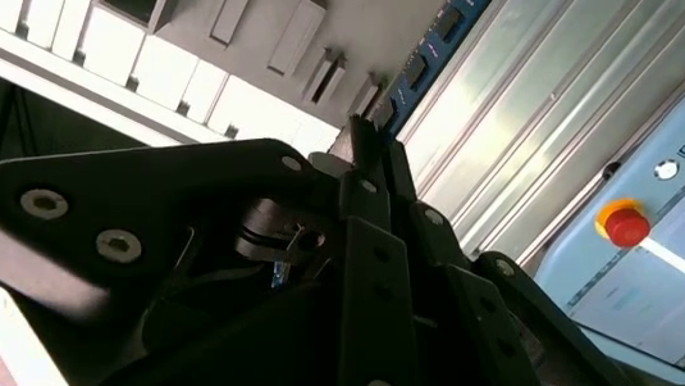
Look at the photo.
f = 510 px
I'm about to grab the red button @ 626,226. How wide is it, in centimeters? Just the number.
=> 3
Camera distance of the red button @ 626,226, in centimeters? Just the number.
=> 38
